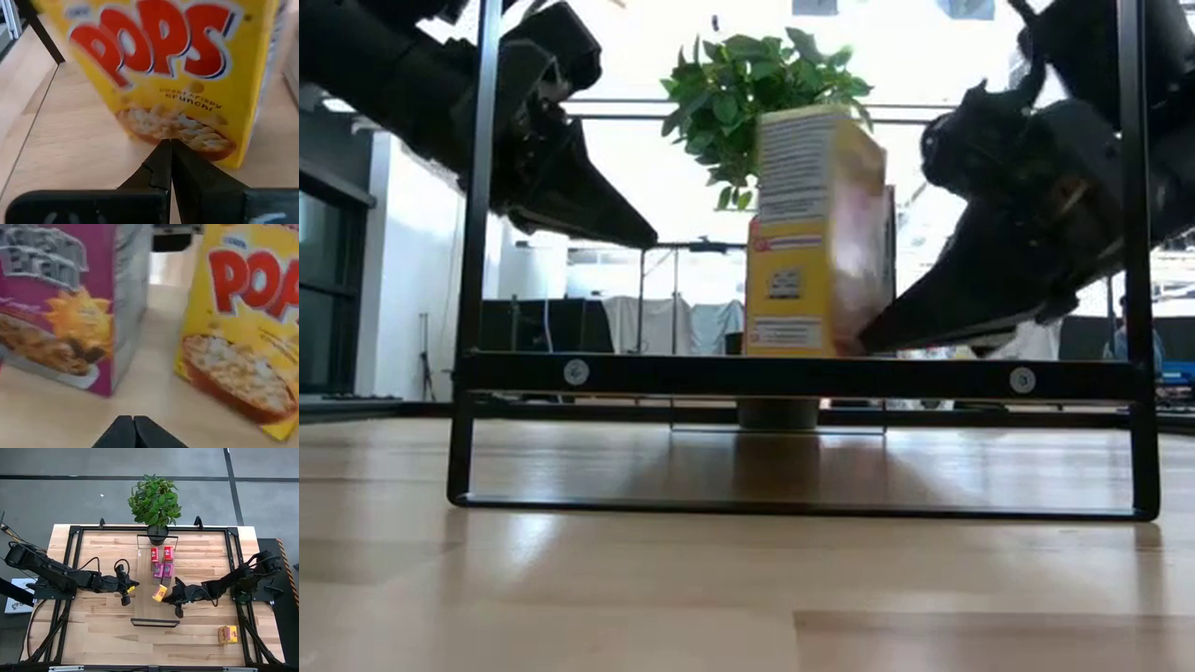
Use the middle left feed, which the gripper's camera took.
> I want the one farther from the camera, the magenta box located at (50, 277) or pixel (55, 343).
pixel (55, 343)
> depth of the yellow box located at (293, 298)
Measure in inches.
It's roughly 5.7 inches from the lens.
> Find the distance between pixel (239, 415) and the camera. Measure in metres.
Close to 0.202 metres.
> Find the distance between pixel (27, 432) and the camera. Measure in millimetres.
About 190 millimetres.
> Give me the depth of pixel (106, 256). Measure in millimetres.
I'd estimate 145 millimetres.
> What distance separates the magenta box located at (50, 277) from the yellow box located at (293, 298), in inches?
About 3.9 inches, straight-line.
